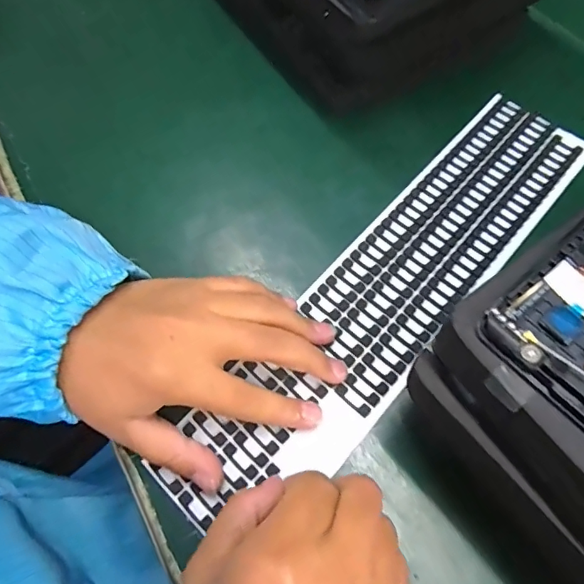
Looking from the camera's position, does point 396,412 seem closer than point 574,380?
No

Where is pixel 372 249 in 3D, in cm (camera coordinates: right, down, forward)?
(4.5, -2.4, 27.8)

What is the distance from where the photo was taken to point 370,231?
28.3 centimetres

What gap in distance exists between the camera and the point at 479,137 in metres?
0.309

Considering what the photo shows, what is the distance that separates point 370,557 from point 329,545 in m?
0.017

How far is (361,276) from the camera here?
10.70 inches

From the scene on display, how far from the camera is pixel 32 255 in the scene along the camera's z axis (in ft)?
0.720

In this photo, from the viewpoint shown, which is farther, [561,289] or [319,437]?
[319,437]

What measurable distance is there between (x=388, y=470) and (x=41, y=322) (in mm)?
166

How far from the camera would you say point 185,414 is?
0.791 ft

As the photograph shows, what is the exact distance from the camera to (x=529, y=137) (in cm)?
30.8

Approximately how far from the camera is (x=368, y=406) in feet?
0.785

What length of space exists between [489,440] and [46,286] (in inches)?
7.31

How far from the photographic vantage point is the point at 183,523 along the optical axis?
0.223 m

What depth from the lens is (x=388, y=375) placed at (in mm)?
244

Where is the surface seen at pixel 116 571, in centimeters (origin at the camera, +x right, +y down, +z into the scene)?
(-10.1, 16.0, 29.0)

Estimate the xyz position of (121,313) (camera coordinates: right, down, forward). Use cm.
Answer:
(-7.7, 1.0, 22.3)

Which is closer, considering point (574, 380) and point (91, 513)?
point (574, 380)

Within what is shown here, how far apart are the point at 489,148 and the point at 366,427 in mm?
189

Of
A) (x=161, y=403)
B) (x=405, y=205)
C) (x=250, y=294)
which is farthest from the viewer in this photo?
(x=405, y=205)

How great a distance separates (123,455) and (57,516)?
8.7cm

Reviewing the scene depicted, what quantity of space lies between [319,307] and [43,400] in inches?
5.41

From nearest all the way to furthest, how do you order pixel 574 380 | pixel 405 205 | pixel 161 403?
pixel 574 380
pixel 161 403
pixel 405 205
